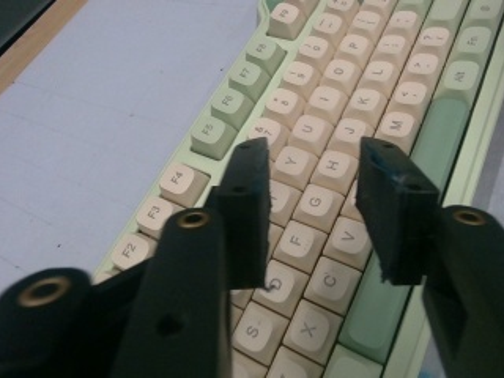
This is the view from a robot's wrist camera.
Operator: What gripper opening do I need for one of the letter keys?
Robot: approximately 1.6 centimetres
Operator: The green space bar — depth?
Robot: approximately 14.9 centimetres
